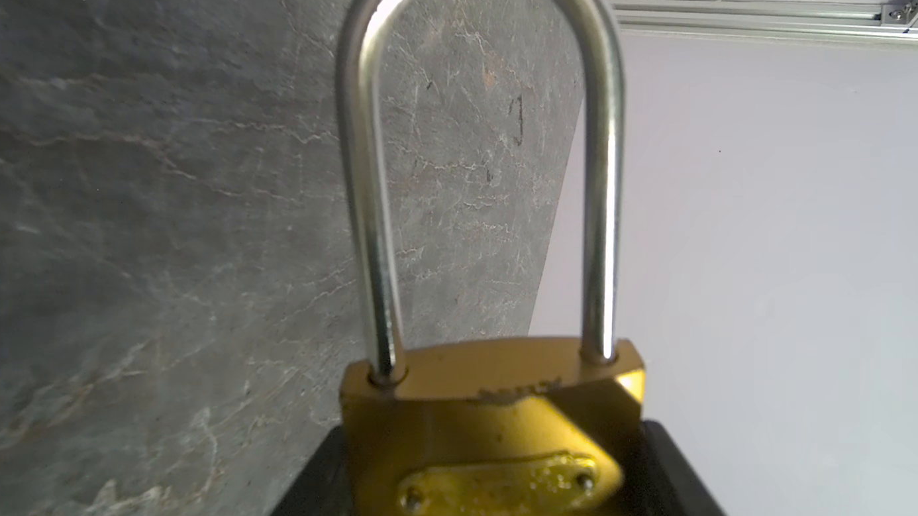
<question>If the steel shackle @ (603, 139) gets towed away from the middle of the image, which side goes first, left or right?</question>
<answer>Right.</answer>
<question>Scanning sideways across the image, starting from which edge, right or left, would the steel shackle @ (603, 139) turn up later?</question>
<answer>Left.</answer>
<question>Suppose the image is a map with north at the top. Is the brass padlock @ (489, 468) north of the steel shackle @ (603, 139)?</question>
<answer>No.</answer>
